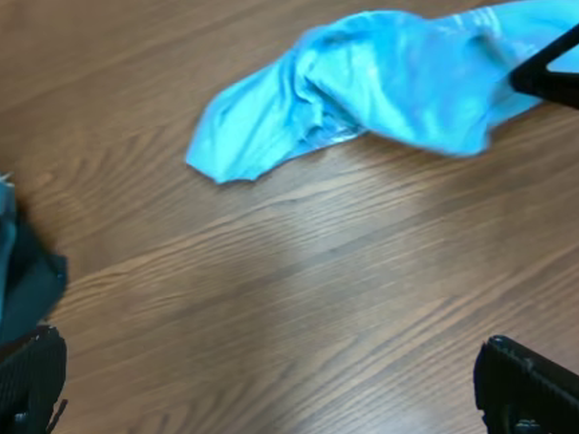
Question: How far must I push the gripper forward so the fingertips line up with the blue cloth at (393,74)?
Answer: Something like 35.5 centimetres.

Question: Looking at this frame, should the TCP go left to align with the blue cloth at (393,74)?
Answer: no

